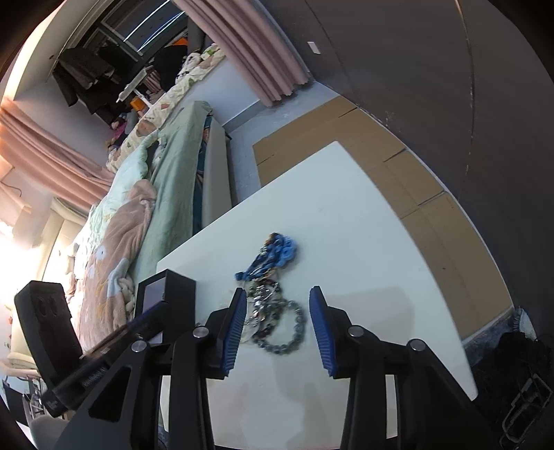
### Between the spot at <388, 164> and the spot at <306, 103>, what's the distance (millimetres)? No need to be exact. Just the number.
861

### The spot at <130, 281> from the spot at <145, 219>, distance (millimetres)? No need to be exact. Just the number.
212

### Out of the spot at <388, 164> and the spot at <130, 281>, which is closer in?
spot at <130, 281>

### Which one is deeper in the image, the spot at <236, 240> or the spot at <145, 219>?
spot at <145, 219>

### Estimate depth: the spot at <108, 171>. (in millimetres) No need to be exact. Just the number.
1550

### How far is it from the spot at <100, 232> over to the spot at <108, 171> (millimetres)? No need to be exact. Just the number.
1158

